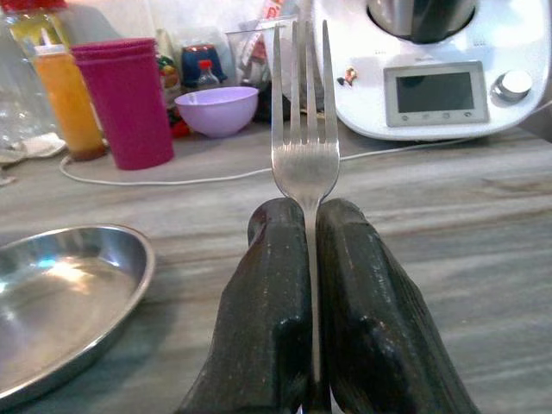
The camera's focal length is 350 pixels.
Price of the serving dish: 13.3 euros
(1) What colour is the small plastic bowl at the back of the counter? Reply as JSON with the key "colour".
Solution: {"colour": "purple"}
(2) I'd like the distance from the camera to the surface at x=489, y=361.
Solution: About 17.2 cm.
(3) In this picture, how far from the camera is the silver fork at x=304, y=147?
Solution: About 12.3 cm.
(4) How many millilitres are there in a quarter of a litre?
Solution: 250 millilitres
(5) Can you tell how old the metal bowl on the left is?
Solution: No, I can't tell its age from the picture.
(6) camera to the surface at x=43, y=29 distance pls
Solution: About 62.3 cm.
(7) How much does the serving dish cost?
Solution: 13.3 euros
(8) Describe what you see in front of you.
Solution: My dark gripper is holding a fork upright over a wood-patterned countertop, with a shiny metal dish on the left and cups, a bowl, bottles and a white appliance with a display in the background.
